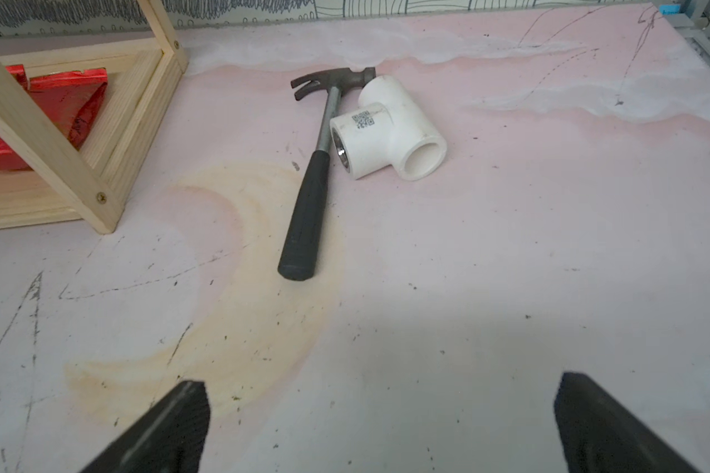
What side-to-side motion aligns the claw with the pipe tee @ x=393, y=129? In centimetres, please. Reply in plain English.
Probably 0.7 centimeters right.
What is the projected distance from the fingertips to the pipe tee @ x=393, y=129 along the approach direction? In centimetres, please. Reply in plain English.
Estimated 14.5 centimeters.
Tell me whether the pipe tee @ x=393, y=129 is above or below the gripper axis in the wrist view, and how far. In centimetres, please. Reply in plain English.
Approximately 1.7 centimeters up.
